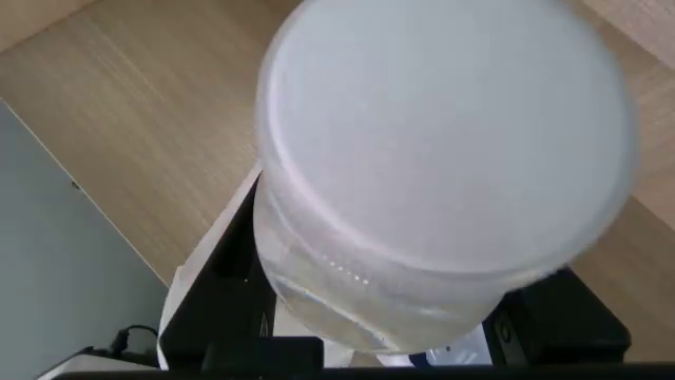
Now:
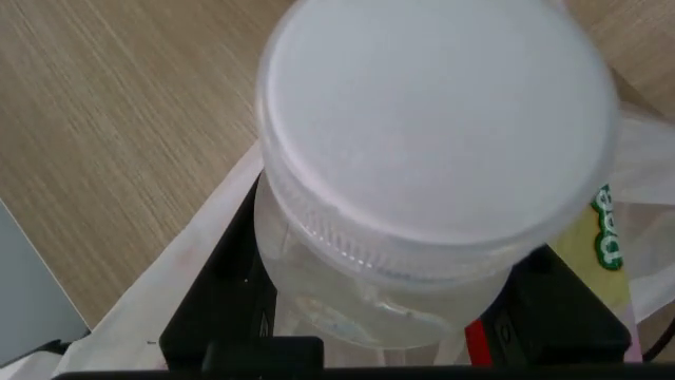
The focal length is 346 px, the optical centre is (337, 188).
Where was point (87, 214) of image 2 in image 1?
[152, 207]
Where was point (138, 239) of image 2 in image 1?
[187, 219]
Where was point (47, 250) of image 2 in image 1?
[130, 231]
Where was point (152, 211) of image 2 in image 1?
[194, 202]
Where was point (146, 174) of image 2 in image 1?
[187, 179]
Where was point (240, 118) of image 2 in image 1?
[245, 138]
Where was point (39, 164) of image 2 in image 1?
[117, 177]
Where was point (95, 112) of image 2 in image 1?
[149, 142]
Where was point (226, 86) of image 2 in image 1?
[234, 118]
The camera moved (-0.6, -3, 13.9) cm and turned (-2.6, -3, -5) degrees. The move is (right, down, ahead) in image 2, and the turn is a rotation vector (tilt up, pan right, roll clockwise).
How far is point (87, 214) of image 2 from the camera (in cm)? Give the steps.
In image 1: (152, 207)
Lens distortion: small
Without the rotation = (152, 207) rotated by (2.6, 3, 5) degrees = (174, 176)
Disparity in x = 174 - 87 = 87 px
Pixels from centre = 174 - 337 = -163 px
Depth = (focal length · move right - pixels from centre · move ahead) / disparity = (346 · (-0.6) - (-163) · 13.9) / 87 = (-207.6 - (-2265.7)) / 87 = 2058.1 / 87 = 23.7 cm
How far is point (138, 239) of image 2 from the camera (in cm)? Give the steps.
In image 1: (187, 219)
Lens distortion: small
Without the rotation = (187, 219) rotated by (2.6, 3, 5) degrees = (207, 191)
Disparity in x = 207 - 138 = 69 px
Pixels from centre = 207 - 337 = -130 px
Depth = (focal length · move right - pixels from centre · move ahead) / disparity = (346 · (-0.6) - (-130) · 13.9) / 69 = (-207.6 - (-1807)) / 69 = 1599.4 / 69 = 23.2 cm
